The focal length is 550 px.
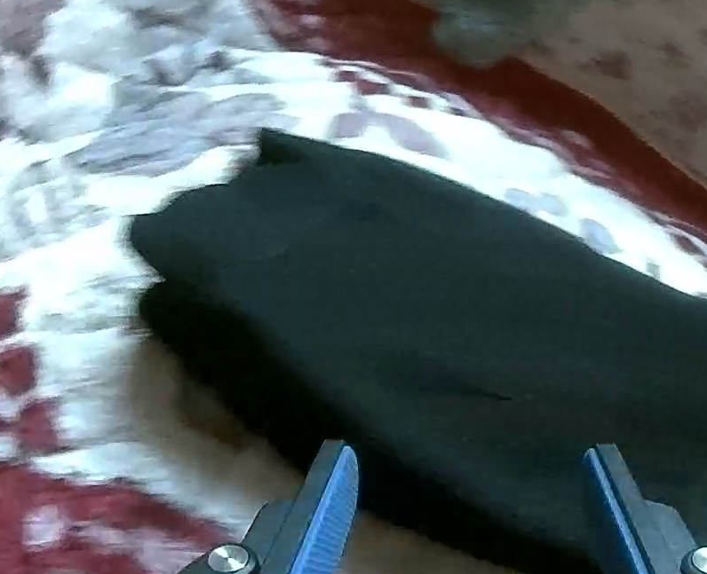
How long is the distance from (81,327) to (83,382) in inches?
0.96

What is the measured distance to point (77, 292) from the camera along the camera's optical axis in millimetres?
203

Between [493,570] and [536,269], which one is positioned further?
[536,269]

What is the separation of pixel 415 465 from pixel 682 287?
218 mm

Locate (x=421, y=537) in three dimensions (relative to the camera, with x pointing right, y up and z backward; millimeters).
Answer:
(19, -78, -158)

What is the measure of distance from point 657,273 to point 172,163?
0.27 meters

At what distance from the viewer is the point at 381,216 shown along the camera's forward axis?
201 millimetres

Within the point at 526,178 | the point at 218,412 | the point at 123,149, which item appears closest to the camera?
the point at 218,412

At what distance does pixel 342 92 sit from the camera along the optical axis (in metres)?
0.35

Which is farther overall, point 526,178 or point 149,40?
point 149,40

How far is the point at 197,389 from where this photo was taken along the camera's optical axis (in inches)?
7.24

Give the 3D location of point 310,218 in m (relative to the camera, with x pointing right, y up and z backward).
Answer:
(-0.015, 0.024, -0.191)

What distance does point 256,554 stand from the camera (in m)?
0.08

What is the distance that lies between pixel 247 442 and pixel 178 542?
0.04 metres

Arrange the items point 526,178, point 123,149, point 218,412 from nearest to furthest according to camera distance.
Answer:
1. point 218,412
2. point 123,149
3. point 526,178

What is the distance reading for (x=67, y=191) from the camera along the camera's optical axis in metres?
0.25

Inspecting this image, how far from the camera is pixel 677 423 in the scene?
165mm

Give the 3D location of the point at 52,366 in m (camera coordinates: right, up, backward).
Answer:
(-0.113, -0.026, -0.179)

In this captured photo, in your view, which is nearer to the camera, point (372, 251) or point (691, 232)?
point (372, 251)

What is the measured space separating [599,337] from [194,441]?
14.5 centimetres

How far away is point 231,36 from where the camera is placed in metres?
0.37

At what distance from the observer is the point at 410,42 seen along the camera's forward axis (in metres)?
0.42

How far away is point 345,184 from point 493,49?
0.27 meters
